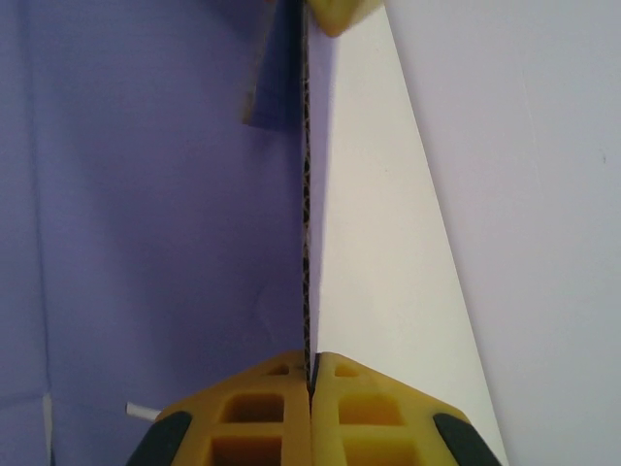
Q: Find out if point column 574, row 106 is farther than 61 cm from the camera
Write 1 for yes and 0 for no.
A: 0
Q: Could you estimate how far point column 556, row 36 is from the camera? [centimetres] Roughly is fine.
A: Around 36 cm.
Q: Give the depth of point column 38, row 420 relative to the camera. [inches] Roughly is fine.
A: The camera is 6 in from point column 38, row 420.
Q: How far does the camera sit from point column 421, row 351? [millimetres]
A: Somewhere near 399 mm.
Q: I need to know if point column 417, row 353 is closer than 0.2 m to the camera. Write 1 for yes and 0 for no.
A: 0
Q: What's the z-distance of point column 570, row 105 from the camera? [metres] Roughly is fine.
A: Its depth is about 0.37 m.
